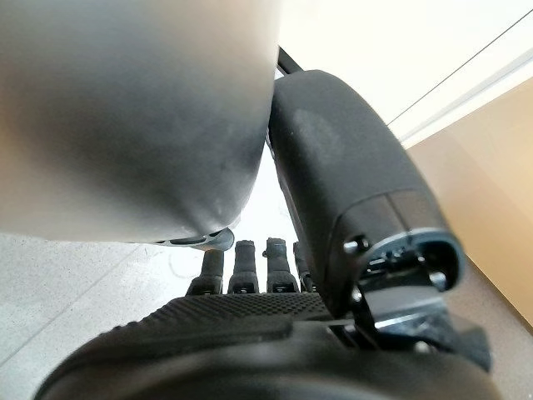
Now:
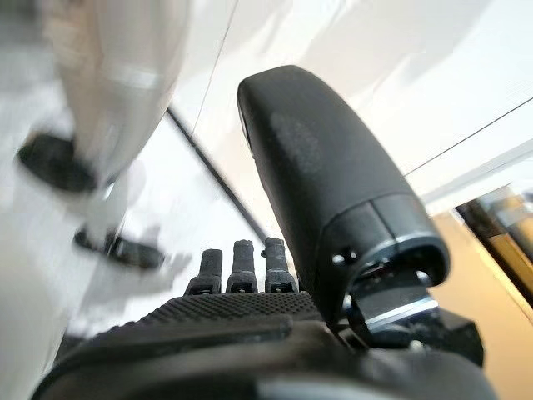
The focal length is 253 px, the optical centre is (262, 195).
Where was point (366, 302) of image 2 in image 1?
on the gripper
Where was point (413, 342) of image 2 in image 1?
on the gripper
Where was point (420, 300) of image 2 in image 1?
on the gripper
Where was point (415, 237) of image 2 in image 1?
on the gripper
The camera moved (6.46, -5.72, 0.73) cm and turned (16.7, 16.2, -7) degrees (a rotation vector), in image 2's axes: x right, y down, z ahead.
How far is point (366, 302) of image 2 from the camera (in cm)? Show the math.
Same point in image 1: it moves with the camera, so can't triangulate
Depth by eye ≈ 4.8 cm
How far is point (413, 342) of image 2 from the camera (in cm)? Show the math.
Same point in image 1: it moves with the camera, so can't triangulate
Depth by eye ≈ 4.7 cm
